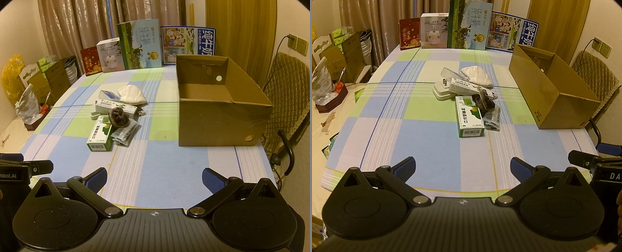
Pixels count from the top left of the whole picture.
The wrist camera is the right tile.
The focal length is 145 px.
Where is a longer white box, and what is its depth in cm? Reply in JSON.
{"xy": [466, 87], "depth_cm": 38.7}
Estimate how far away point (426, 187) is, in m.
0.250
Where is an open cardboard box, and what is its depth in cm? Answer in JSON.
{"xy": [552, 91], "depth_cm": 30.4}
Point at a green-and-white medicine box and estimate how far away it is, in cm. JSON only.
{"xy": [470, 118], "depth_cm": 33.7}
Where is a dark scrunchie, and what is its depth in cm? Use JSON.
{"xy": [483, 101], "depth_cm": 34.6}
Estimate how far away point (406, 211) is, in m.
0.050
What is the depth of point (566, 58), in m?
0.853
